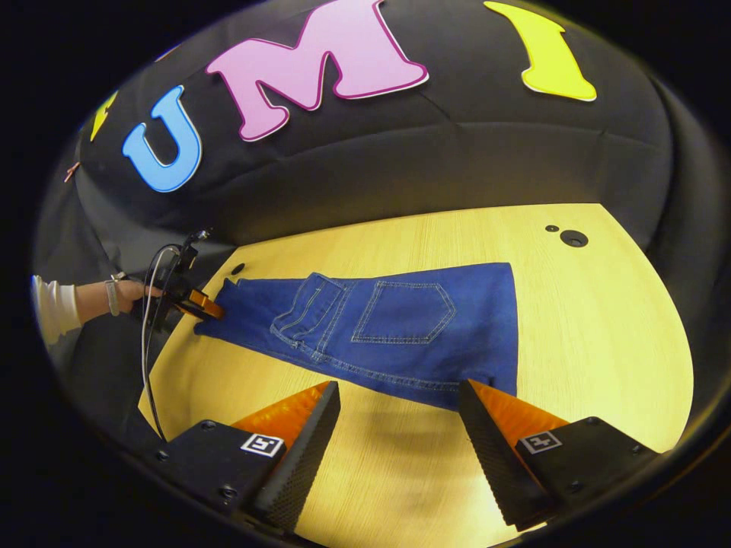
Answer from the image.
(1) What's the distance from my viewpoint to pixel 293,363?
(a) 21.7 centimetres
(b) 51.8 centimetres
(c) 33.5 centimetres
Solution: c
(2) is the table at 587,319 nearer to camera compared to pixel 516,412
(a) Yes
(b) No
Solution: b
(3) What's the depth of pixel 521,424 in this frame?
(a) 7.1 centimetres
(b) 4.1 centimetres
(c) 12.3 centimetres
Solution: a
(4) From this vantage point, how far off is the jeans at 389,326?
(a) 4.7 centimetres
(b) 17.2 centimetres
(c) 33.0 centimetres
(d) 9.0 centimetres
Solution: c
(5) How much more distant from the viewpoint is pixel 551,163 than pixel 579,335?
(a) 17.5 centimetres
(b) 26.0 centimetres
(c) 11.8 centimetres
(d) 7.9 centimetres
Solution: c
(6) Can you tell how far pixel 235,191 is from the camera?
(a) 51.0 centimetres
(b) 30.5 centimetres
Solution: a
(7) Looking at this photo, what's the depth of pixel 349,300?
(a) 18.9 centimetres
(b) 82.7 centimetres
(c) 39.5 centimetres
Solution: c
